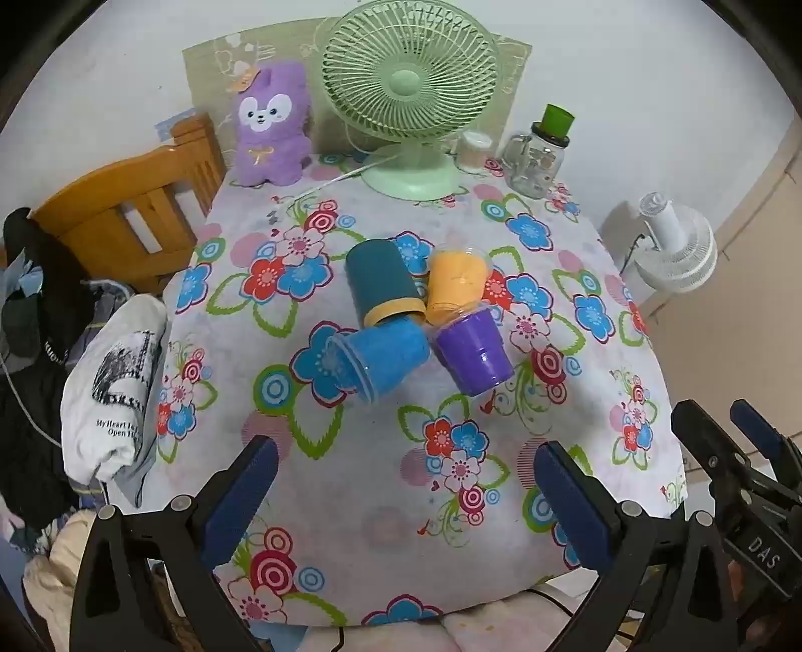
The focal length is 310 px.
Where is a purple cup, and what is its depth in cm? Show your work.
Position in the image: (469, 342)
Edge pixels: (458, 317), (489, 389)
Size in pixels = √((489 − 458)² + (389 − 317)²) = 78 px
True size ≈ 7.5 cm
Distance from the camera = focal length × true size / size in pixels = 310 × 7.5 / 78 = 29.8 cm
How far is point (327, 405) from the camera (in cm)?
30.7
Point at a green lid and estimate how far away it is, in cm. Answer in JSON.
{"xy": [558, 121], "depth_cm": 35.7}
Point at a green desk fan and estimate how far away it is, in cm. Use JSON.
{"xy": [407, 89], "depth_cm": 25.0}
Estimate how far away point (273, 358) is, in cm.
32.2
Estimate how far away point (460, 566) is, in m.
0.249
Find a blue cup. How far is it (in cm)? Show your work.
Position in the image: (369, 360)
Edge pixels: (361, 330), (398, 385)
Size in pixels = √((398 − 361)² + (385 − 330)²) = 66 px
True size ≈ 6.0 cm
Distance from the camera = focal length × true size / size in pixels = 310 × 6.0 / 66 = 28.2 cm
